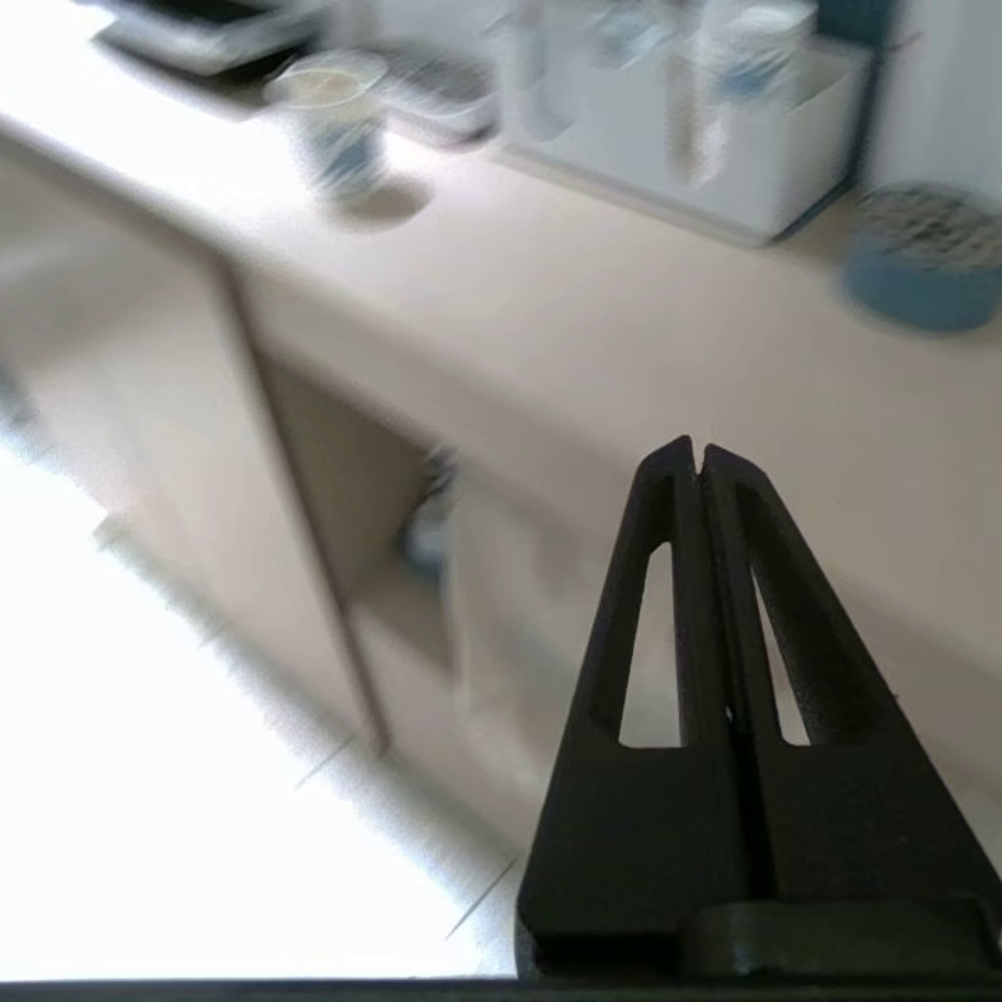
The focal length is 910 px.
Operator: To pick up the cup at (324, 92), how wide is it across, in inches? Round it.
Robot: approx. 3 in
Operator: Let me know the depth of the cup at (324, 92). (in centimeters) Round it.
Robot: approx. 70 cm
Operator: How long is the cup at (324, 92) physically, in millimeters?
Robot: approx. 112 mm
